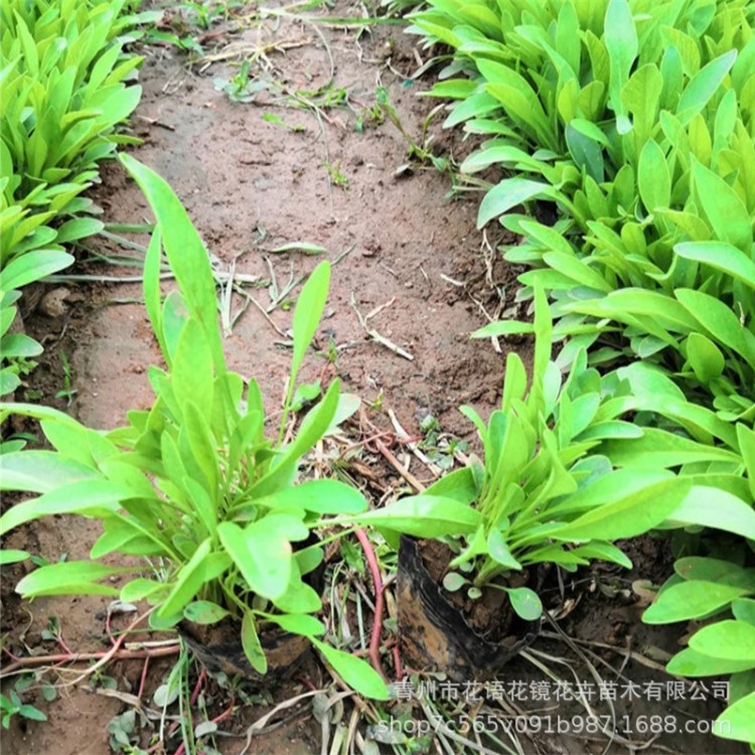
The red stem at column 378, row 602 has a width of 0.7 centimetres.
For the black plastic nursery pot at column 451, row 625, the width is 10.3 centimetres.
